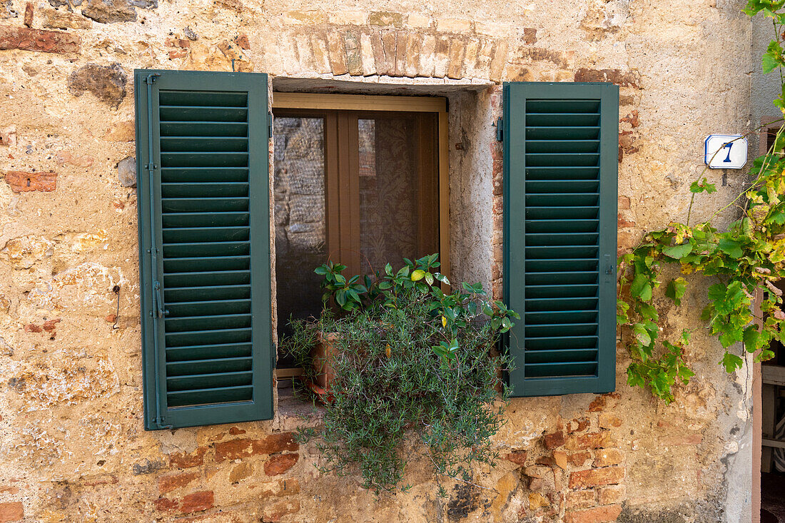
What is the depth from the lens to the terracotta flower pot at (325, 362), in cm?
258.6
